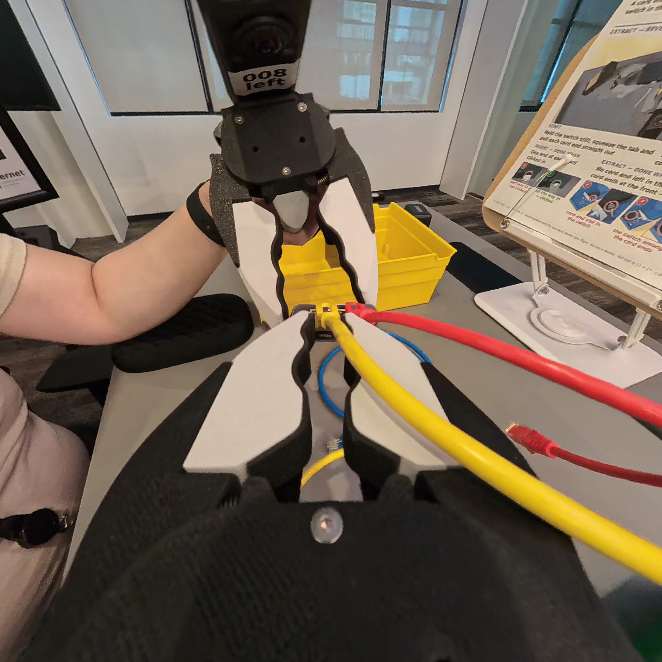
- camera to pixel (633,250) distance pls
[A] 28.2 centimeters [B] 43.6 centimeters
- A
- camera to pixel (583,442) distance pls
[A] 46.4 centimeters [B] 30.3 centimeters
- B
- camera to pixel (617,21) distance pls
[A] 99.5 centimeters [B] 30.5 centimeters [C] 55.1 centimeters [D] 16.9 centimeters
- B
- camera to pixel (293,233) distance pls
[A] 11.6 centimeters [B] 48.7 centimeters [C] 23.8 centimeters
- C
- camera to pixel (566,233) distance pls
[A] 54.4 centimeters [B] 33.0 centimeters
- B
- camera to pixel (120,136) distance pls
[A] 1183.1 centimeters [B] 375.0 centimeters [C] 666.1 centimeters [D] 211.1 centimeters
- D
